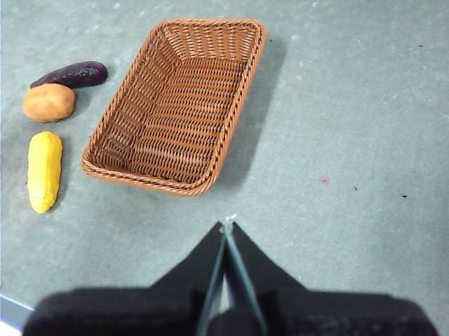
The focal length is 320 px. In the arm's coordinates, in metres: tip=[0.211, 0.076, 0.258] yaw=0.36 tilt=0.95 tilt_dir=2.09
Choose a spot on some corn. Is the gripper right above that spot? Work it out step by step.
Corn: at (44, 172)
Where the gripper would land: (274, 311)
Offset right in the image: about -0.314 m
Offset up in the image: about 0.183 m
Image right, in the arm's axes = (cos(yaw), sin(yaw)) = (cos(0.36), sin(0.36)) = (0.936, 0.352)
Image up, in the arm's axes = (-sin(yaw), cos(yaw)) = (-0.352, 0.936)
Move = offset right * image right + offset up * image up = -0.314 * (0.936, 0.352) + 0.183 * (-0.352, 0.936) = (-0.358, 0.061) m
Goal = tip + move = (0.211, 0.076) + (-0.358, 0.061) = (-0.147, 0.137) m
Length of the move = sqrt((-0.358)^2 + 0.061^2) = 0.363 m
Lined up (within 0.02 m)? 0.363 >= 0.02, so no
